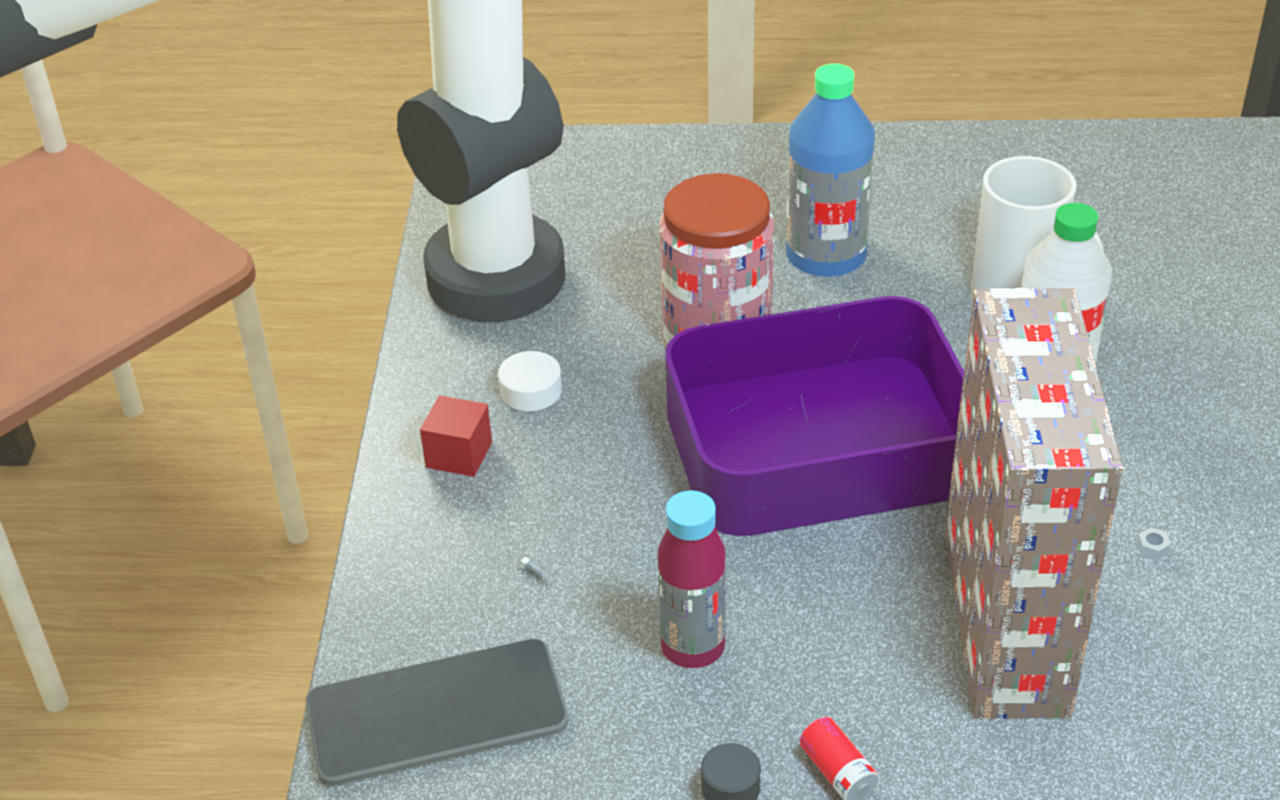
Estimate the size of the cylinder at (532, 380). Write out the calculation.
Physical span ≈ 4.6 cm
Edges: (499, 384), (560, 377)
Apparent span = √((560 − 499)² + (384 − 377)²) = 61 px
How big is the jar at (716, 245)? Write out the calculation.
Physical span ≈ 11.3 cm
Edges: (715, 173), (719, 322)
Apparent span = √((719 − 715)² + (322 − 173)²) = 149 px
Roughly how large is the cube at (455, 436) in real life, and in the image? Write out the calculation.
Physical span ≈ 5.4 cm
Edges: (449, 472), (462, 399)
Apparent span = √((462 − 449)² + (472 − 399)²) = 74 px
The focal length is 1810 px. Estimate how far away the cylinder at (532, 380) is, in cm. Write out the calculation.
Depth = focal length × physical span / apparent span = 1810 × 4.6 / 61 = 136.5 cm
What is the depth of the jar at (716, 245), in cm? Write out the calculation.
Depth = focal length × physical span / apparent span = 1810 × 11.3 / 149 = 137.3 cm
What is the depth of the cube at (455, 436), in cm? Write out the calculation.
Depth = focal length × physical span / apparent span = 1810 × 5.4 / 74 = 132.1 cm
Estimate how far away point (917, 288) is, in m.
1.478
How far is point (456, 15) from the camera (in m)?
1.292
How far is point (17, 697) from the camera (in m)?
2.244
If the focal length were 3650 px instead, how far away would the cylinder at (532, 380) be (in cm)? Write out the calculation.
Depth = focal length × physical span / apparent span = 3650 × 4.6 / 61 = 275.2 cm
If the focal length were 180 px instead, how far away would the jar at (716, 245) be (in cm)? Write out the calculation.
Depth = focal length × physical span / apparent span = 180 × 11.3 / 149 = 13.7 cm
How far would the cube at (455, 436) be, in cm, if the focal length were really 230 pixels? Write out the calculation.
Depth = focal length × physical span / apparent span = 230 × 5.4 / 74 = 16.8 cm
